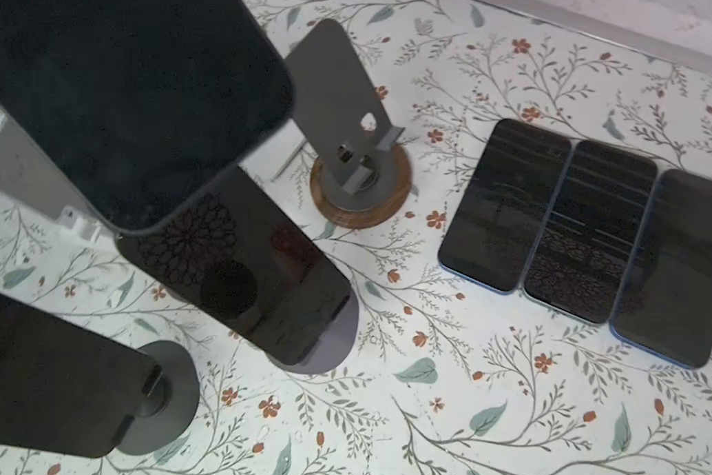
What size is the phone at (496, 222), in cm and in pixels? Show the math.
Real size ≈ 14.4 cm
Edges: (473, 281), (534, 127)
Size in pixels = sqrt((534 - 473)^2 + (281 - 127)^2) = 166 px
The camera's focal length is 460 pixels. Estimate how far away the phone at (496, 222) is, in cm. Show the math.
Depth = focal length * real size / size in pixels = 460 * 14.4 / 166 = 39.9 cm
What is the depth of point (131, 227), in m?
0.14
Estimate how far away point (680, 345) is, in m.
0.34
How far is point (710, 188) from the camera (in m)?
0.38
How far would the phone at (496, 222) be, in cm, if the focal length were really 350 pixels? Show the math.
Depth = focal length * real size / size in pixels = 350 * 14.4 / 166 = 30.4 cm
